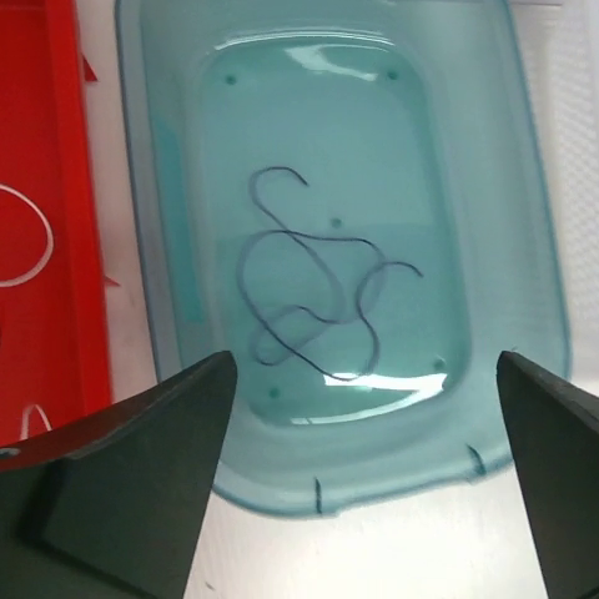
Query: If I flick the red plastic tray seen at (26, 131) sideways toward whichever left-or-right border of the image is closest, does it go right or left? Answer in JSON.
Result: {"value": "left"}
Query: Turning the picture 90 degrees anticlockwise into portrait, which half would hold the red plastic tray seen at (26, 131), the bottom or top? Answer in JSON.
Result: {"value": "bottom"}
